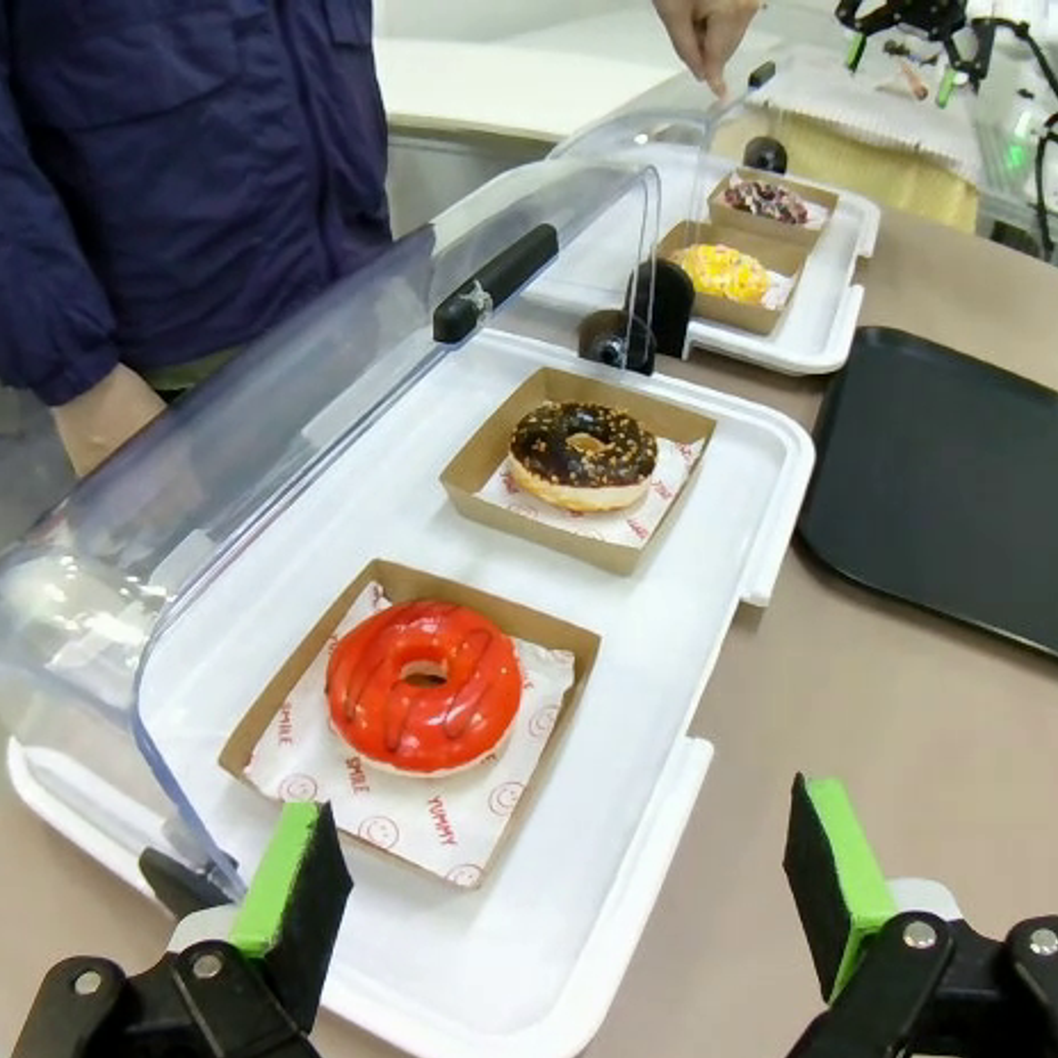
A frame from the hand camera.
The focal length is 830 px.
Input: To group a napkin with the tray seen at (x=965, y=491), which side of the photo, left or right, should it be placed on?
Output: right
Input: Scanning this image right to left, as in Arabic, would you reach the tray seen at (x=965, y=491) after or before the centre?
Output: before
